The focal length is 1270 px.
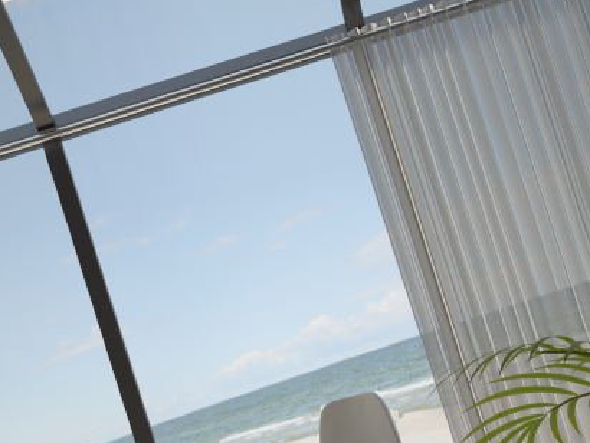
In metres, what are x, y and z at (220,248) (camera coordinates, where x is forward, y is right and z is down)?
(15.65, -0.91, 0.33)

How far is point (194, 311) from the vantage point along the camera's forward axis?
15585mm

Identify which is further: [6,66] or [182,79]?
[6,66]

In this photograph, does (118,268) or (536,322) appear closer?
(536,322)

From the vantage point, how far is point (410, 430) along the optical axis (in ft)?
50.8

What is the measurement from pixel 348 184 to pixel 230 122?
164 cm

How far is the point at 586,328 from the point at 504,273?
41 cm

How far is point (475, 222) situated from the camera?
5306 mm

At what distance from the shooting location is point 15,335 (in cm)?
1517

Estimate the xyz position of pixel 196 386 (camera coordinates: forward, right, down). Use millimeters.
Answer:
(15511, -1207, 2019)

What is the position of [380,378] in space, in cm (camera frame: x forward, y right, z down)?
(1553, 105, 193)

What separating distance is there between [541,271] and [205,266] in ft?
34.7

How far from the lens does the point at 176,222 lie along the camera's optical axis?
51.3 ft

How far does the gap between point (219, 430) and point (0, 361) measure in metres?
2.76

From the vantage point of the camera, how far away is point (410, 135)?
17.5 feet

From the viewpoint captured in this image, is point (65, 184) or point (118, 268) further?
point (118, 268)

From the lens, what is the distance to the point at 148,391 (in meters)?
15.4

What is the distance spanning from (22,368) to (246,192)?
346 cm

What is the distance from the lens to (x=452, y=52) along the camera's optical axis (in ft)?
17.5

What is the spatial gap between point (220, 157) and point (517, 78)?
10.6 metres

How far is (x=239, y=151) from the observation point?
1572cm
